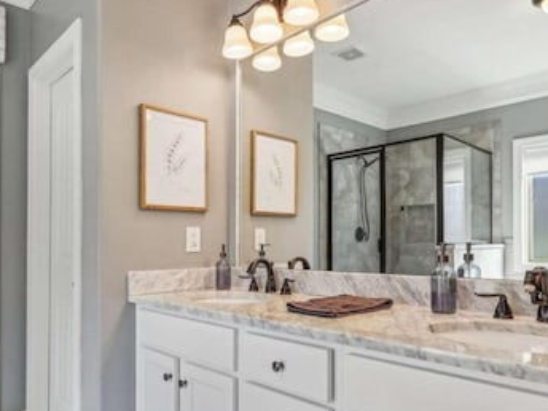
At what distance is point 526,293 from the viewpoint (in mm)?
1295

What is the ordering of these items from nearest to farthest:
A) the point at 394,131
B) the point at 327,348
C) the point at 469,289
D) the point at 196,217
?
the point at 327,348
the point at 469,289
the point at 394,131
the point at 196,217

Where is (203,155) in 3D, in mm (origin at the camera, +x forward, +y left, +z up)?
(2164, 358, 238)

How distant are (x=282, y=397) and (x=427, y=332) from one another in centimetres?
45

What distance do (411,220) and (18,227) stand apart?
2.18 metres

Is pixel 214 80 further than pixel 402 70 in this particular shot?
Yes

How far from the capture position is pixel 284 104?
7.11 feet

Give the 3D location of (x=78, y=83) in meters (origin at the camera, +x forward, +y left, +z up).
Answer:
(1.98, 0.89, 0.54)

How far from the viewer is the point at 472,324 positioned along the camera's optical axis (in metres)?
1.24

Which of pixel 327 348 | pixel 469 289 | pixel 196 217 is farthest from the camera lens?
pixel 196 217

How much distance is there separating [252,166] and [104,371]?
3.93ft

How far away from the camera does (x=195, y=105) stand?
2173 mm

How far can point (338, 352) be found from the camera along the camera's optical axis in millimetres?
1073

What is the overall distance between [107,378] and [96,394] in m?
0.08

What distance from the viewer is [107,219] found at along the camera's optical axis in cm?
179

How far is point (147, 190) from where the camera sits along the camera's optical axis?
1.92 metres

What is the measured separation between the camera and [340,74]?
191cm

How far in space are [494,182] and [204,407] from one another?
1.23 metres

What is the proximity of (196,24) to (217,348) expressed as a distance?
161 cm

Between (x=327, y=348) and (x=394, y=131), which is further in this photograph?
(x=394, y=131)

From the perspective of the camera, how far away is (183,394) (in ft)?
4.99

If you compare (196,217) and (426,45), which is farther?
(196,217)

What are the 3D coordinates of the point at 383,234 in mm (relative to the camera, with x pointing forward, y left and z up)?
(1691, -425, -124)
